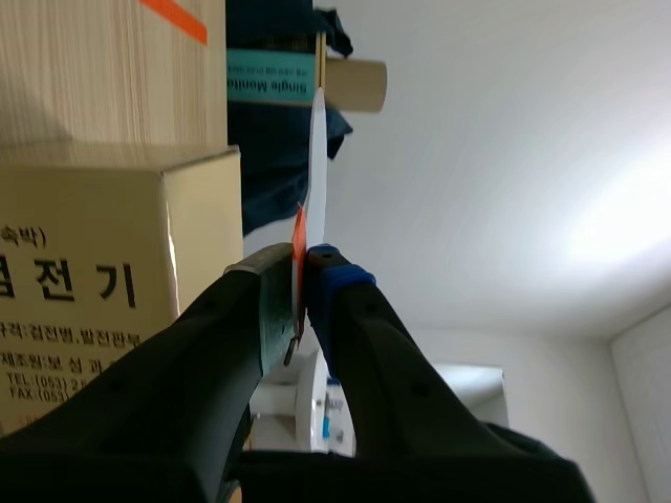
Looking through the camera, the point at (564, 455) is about 223 cm away.
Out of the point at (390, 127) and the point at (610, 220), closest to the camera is the point at (390, 127).
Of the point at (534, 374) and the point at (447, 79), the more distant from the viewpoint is the point at (534, 374).
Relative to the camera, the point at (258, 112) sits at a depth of 55 cm.
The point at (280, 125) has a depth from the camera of 56 cm.
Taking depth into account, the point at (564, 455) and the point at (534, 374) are 44 cm apart.
